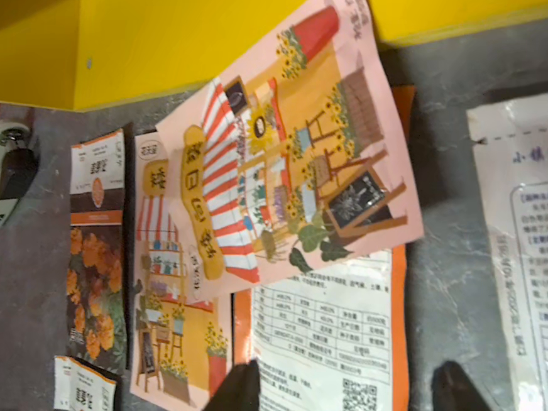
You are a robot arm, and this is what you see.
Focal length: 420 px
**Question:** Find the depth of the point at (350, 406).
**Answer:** ~8 inches

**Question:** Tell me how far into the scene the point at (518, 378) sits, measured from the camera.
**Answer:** ~6 inches

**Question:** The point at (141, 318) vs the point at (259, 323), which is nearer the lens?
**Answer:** the point at (259, 323)

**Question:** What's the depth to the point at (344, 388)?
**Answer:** ~8 inches

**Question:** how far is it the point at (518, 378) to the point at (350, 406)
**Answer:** ~3 inches

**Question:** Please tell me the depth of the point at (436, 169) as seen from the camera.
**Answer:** ~6 inches

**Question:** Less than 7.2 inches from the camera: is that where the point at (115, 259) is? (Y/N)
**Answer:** N

